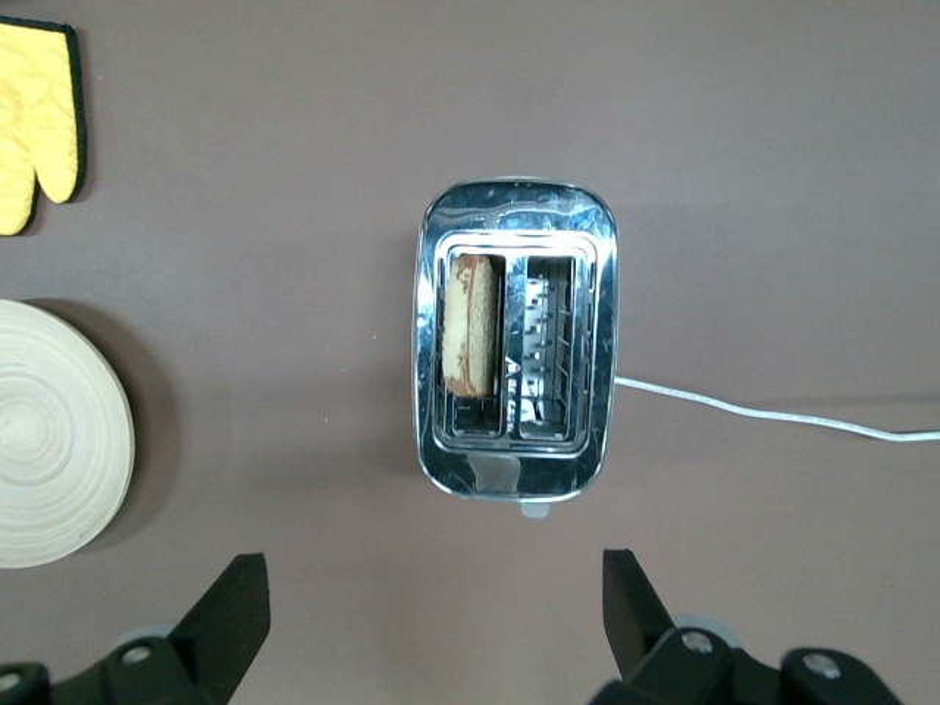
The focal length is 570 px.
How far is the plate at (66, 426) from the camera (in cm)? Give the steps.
Physical size: about 26.3 cm
Edge pixels: (66, 323), (66, 554)
Size in pixels = 554 - 323 = 231 px
Depth = focal length * physical size / size in pixels = 570 * 26.3 / 231 = 64.9 cm
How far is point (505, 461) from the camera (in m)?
0.434
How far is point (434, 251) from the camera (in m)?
0.420
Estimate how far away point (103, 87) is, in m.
0.595
